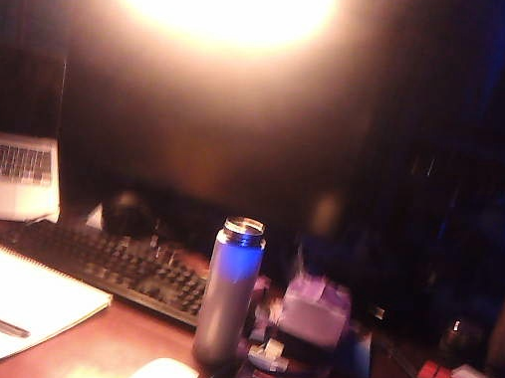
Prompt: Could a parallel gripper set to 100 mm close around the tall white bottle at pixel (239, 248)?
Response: yep

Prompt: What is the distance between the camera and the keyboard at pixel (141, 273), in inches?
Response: Roughly 31.3 in.

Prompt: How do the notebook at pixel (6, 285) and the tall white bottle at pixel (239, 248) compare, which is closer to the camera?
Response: Should be the tall white bottle.

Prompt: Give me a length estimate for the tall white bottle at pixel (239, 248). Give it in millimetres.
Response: My estimate is 213 mm.

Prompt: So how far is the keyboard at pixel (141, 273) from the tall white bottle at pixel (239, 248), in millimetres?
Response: I'd say 272 mm.

